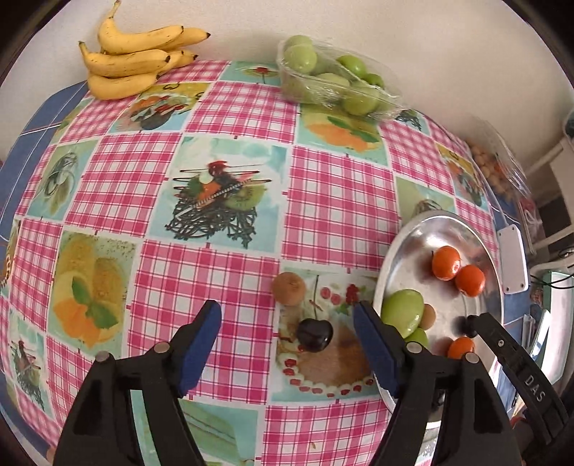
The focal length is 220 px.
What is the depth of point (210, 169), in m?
0.197
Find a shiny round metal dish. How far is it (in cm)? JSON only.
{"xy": [405, 267], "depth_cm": 20.2}
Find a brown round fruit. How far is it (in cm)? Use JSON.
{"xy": [287, 287], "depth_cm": 15.7}
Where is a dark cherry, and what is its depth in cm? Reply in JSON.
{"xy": [314, 334], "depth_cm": 15.4}
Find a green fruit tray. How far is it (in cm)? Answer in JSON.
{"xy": [332, 89], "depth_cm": 20.9}
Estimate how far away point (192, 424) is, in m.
0.127
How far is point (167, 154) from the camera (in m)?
0.194
